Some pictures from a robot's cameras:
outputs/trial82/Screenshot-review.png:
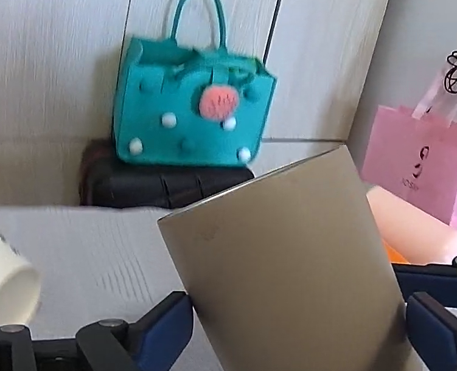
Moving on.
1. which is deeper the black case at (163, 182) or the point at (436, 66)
The point at (436, 66)
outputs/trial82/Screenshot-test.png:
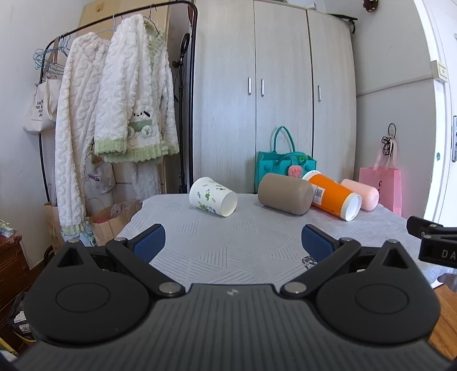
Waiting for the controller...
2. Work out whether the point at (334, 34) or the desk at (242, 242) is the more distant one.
The point at (334, 34)
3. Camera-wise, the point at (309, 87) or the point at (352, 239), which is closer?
The point at (352, 239)
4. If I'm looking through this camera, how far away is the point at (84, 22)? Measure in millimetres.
Approx. 990 millimetres
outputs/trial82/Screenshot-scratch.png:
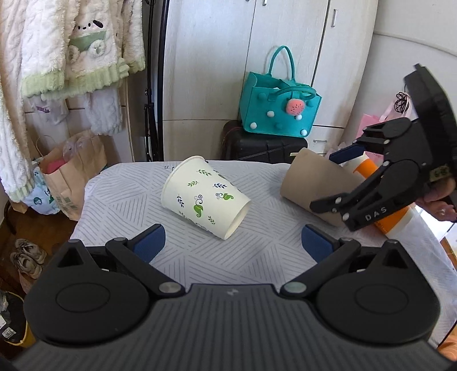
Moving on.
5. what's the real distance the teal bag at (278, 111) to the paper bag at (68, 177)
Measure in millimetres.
Approx. 835 millimetres
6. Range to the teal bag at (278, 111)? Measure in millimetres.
Approx. 751 millimetres
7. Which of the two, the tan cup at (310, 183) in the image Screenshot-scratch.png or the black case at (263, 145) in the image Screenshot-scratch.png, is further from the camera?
The black case
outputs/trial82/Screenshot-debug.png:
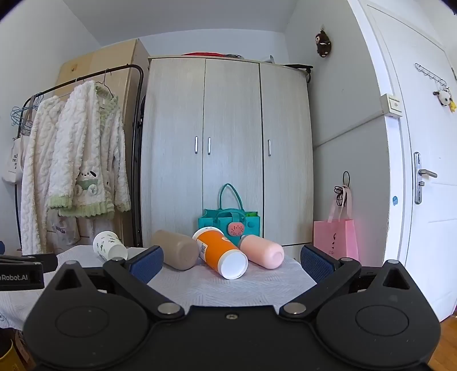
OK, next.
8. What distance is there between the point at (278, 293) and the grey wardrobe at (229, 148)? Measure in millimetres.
Approx. 967 millimetres
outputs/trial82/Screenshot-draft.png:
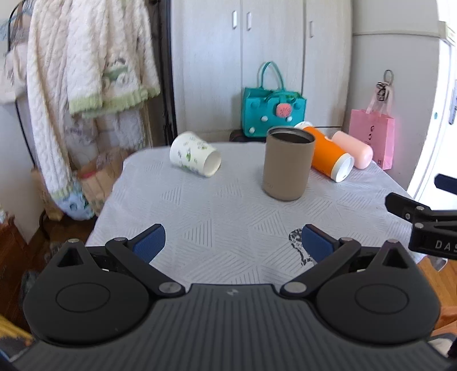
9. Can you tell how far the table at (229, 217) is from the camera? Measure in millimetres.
Approx. 302 millimetres
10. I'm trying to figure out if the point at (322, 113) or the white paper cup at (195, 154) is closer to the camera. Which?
The white paper cup at (195, 154)
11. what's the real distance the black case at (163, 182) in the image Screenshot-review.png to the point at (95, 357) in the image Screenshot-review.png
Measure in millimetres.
Approx. 774 millimetres
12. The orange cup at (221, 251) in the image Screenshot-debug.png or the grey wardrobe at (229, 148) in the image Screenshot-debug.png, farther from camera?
The grey wardrobe
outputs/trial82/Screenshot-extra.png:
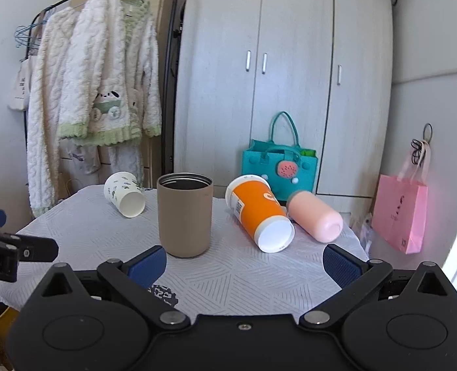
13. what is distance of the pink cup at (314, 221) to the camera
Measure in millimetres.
Approx. 376 millimetres
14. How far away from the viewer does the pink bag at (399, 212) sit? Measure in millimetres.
Approx. 781 millimetres
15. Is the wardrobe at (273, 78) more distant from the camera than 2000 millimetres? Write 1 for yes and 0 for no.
0
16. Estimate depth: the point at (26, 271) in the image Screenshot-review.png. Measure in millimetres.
Approx. 235 millimetres
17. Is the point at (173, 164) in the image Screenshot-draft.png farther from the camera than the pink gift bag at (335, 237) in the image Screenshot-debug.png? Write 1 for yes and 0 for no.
0
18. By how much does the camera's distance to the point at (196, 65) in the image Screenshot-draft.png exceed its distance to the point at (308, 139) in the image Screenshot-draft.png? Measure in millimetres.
Approx. 611 millimetres
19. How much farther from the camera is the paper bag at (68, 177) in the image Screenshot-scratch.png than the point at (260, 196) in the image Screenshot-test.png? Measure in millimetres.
178 millimetres
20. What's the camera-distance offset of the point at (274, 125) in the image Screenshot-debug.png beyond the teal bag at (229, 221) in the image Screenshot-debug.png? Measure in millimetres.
Approx. 237 millimetres
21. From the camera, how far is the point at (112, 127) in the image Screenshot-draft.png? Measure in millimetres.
Approx. 1103 millimetres
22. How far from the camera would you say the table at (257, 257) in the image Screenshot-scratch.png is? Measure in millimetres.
Approx. 216 millimetres
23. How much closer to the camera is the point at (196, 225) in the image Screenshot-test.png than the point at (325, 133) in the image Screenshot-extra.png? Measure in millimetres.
684 millimetres
